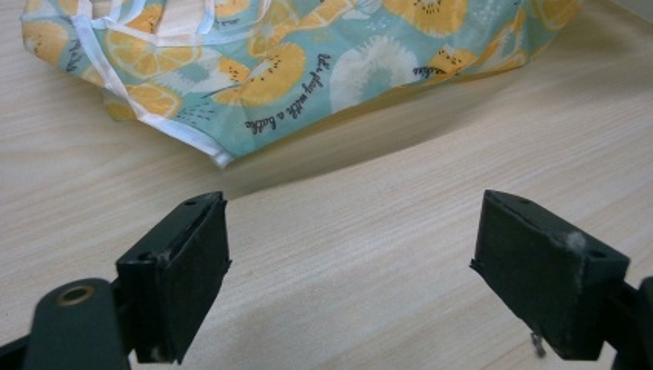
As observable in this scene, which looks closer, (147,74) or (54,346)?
(54,346)

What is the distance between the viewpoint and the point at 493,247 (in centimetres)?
8.8

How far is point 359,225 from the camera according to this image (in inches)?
6.08

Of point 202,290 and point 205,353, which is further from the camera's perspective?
point 205,353

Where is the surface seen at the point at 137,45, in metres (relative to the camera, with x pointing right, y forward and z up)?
(-0.104, 0.183, 0.077)

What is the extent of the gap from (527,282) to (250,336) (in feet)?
0.307

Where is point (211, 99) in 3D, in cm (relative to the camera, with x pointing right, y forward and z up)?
(-5.2, 15.1, 3.9)

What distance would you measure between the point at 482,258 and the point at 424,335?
0.171ft

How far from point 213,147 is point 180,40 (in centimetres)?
11.1

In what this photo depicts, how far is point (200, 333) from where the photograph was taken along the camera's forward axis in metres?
0.121

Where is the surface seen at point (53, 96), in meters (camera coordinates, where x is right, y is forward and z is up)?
(-0.149, 0.181, 0.049)

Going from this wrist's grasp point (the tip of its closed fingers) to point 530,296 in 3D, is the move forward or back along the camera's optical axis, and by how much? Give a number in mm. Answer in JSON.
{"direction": "back", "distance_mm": 38}

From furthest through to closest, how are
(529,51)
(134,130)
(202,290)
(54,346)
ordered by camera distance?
(529,51) → (134,130) → (202,290) → (54,346)

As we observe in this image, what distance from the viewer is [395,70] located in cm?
15.7

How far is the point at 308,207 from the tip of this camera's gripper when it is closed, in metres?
0.047

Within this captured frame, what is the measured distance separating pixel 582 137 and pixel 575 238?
0.587 feet

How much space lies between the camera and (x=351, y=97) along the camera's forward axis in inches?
5.97

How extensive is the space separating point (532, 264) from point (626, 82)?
0.255 meters

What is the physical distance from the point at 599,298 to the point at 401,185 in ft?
0.361

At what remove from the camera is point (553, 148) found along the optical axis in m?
0.198

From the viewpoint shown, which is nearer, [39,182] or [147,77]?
[39,182]

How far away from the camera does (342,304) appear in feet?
0.437

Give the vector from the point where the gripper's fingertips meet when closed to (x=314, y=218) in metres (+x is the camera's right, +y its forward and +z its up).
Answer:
(-0.015, 0.041, -0.008)

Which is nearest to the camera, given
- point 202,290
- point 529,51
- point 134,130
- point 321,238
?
point 202,290

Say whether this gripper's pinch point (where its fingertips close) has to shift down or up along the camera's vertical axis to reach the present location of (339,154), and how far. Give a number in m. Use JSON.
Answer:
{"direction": "up", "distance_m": 0.024}

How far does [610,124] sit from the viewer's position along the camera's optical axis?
0.706 ft

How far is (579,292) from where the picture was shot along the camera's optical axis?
2.48 inches
